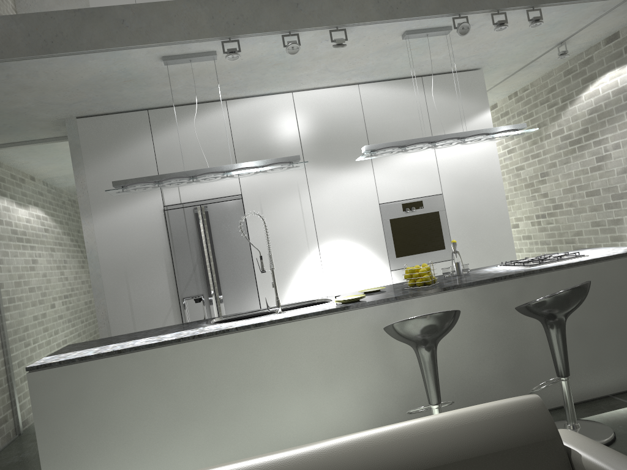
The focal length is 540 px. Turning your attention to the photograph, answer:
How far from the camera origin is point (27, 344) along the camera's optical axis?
220 inches

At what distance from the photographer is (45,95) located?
448 cm

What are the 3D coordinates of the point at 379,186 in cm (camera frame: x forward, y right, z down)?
(561, 69, -50)

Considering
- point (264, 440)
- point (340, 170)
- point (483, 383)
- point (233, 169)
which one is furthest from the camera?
point (340, 170)

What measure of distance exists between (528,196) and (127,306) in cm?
531

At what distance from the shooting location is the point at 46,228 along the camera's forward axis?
5.68 meters

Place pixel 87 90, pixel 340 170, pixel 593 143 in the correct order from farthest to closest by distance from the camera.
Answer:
pixel 593 143 → pixel 340 170 → pixel 87 90

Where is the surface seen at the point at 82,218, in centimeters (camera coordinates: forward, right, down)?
(512, -218, -16)

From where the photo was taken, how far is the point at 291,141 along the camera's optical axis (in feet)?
18.0

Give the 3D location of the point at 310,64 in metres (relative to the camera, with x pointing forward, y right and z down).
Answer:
(4.83, -0.02, -1.52)

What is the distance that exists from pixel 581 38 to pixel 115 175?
4779 millimetres

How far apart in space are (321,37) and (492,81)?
3141 millimetres

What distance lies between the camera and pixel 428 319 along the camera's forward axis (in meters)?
2.96

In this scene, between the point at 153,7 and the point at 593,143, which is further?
the point at 593,143

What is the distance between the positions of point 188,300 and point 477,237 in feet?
10.1

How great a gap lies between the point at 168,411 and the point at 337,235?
268 centimetres

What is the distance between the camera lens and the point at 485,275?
396 centimetres

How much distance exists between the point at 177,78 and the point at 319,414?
9.72 ft

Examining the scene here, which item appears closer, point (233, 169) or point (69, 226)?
point (233, 169)

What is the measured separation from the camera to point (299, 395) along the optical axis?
348 cm

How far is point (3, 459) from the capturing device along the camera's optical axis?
4.83m

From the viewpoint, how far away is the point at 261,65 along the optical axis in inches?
183
